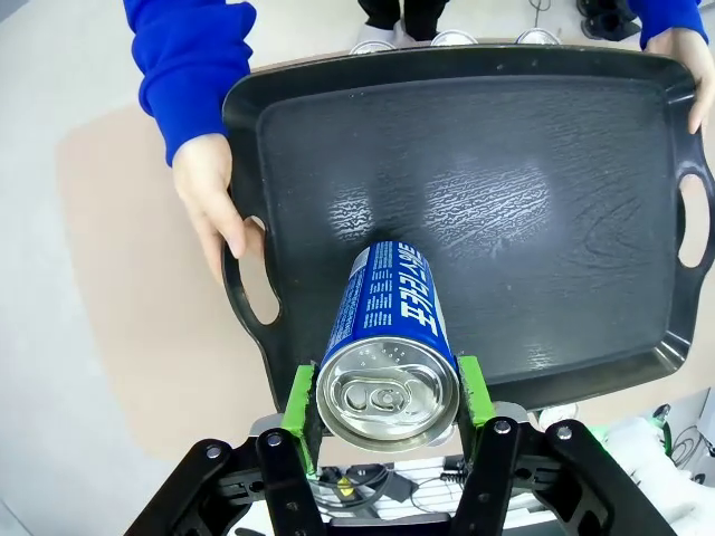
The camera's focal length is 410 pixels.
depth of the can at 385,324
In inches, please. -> 5.4 inches
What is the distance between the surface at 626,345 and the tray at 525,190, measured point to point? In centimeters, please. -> 18.6 centimeters
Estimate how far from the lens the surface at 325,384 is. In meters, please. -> 0.131 meters
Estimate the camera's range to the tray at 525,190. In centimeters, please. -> 29.1 centimeters
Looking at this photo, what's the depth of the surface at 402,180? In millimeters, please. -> 296 millimeters
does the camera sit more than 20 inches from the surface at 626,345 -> No
